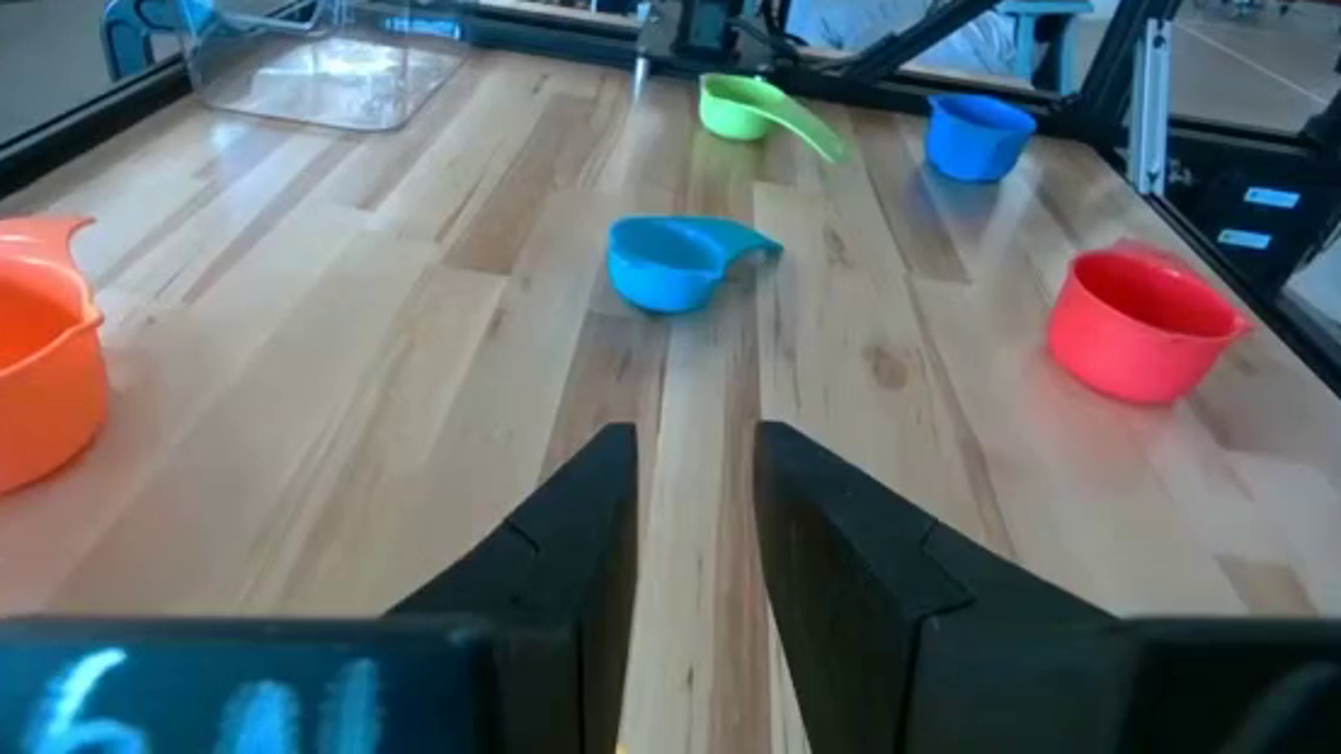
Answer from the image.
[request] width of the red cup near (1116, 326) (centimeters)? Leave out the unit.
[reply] 7.9
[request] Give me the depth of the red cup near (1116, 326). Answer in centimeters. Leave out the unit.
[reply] 37.1
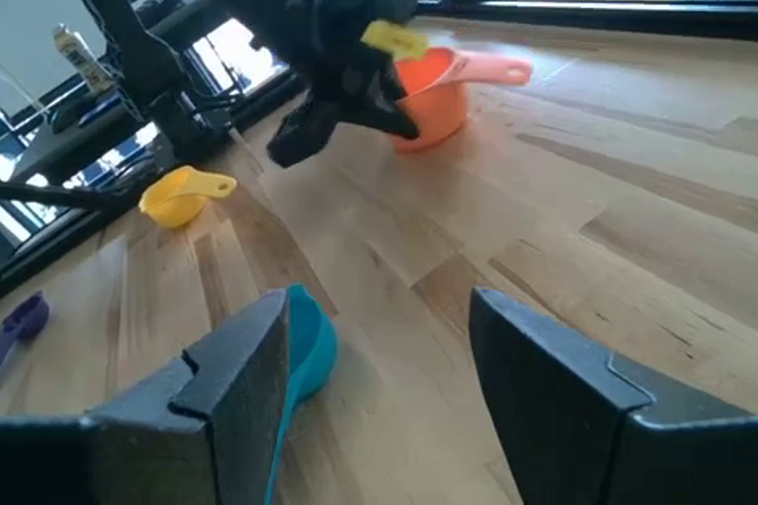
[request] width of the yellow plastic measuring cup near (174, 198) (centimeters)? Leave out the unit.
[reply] 8.6
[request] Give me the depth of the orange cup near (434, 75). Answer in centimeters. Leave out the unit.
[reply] 43.2
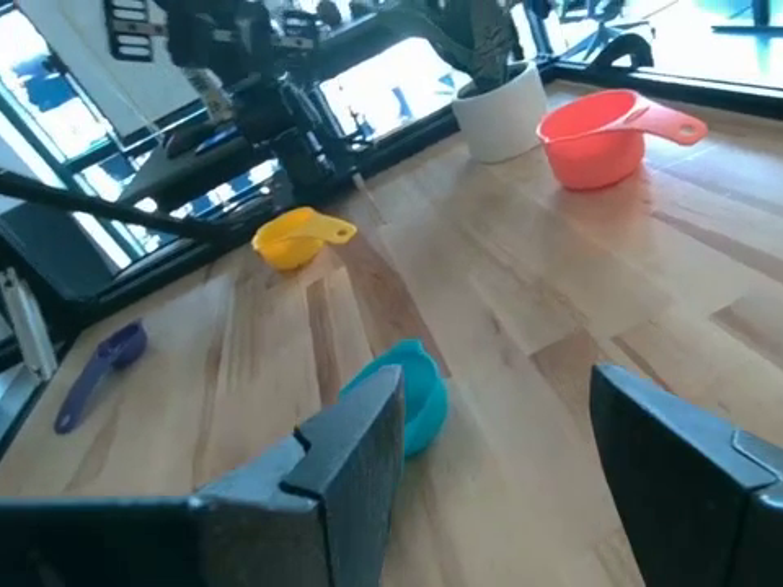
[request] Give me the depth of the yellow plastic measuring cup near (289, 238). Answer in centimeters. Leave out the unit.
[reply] 54.0
